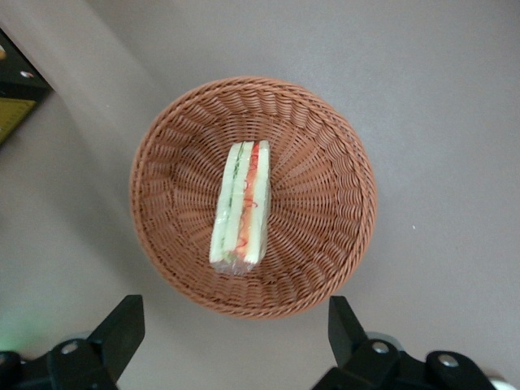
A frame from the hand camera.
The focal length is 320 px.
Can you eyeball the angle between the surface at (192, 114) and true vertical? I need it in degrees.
30°
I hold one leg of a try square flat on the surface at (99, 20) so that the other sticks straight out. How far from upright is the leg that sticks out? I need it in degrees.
0°
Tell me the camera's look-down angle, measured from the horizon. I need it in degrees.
75°
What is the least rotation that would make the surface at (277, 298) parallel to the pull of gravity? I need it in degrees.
31°
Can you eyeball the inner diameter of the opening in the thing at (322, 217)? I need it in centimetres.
27cm
